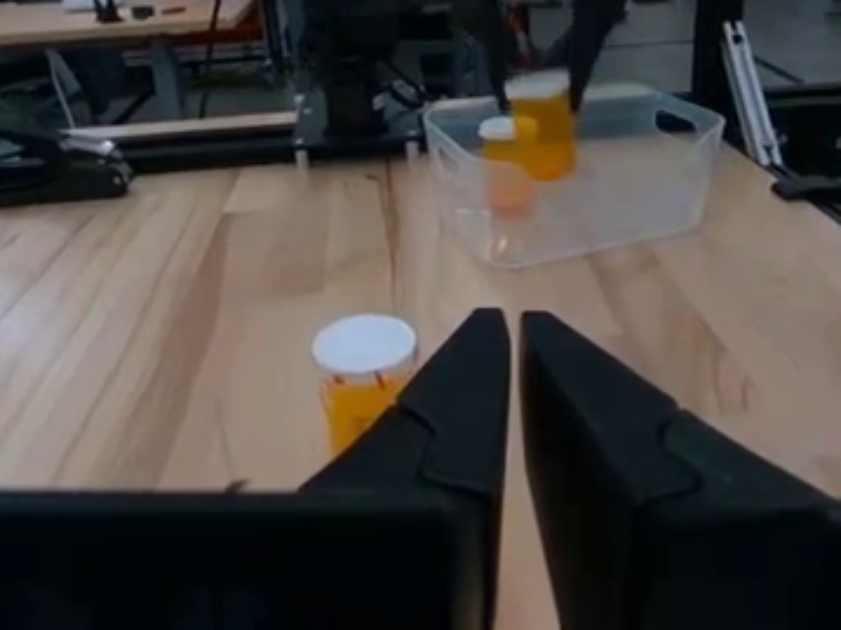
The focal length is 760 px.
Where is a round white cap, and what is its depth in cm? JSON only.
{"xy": [362, 344], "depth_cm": 31.9}
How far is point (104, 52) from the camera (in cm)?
345.0
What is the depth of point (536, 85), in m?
0.504
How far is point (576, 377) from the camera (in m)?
0.082
